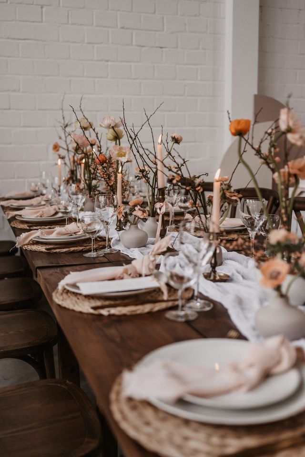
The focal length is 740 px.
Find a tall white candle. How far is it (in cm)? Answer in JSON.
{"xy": [216, 203], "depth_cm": 216.6}
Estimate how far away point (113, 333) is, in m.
1.74
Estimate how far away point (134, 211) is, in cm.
266.1
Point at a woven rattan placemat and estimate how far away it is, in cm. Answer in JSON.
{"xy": [119, 302], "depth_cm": 190.5}
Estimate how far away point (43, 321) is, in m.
2.62
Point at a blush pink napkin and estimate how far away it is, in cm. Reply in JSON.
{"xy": [210, 378], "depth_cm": 143.3}
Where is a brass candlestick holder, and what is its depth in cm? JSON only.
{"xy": [161, 201], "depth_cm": 279.8}
